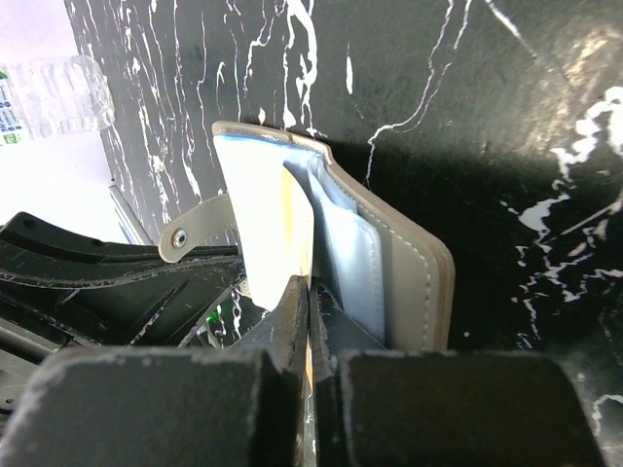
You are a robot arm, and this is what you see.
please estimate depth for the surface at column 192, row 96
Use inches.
8.6
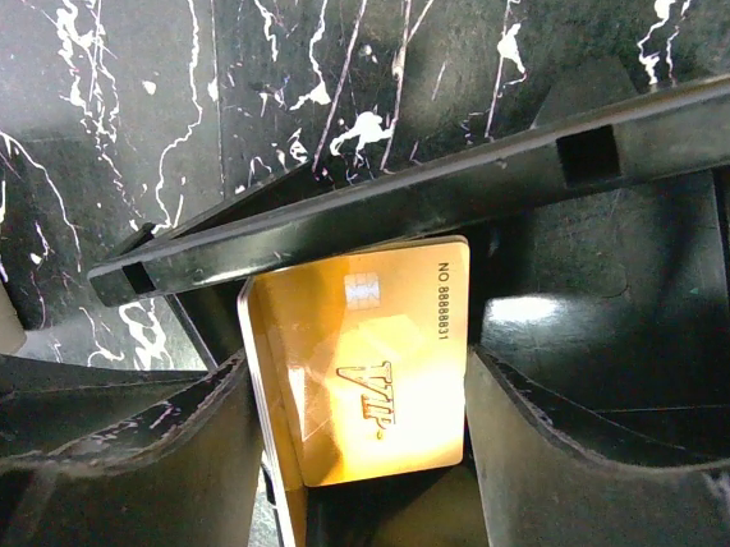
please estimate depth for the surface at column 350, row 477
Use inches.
5.9
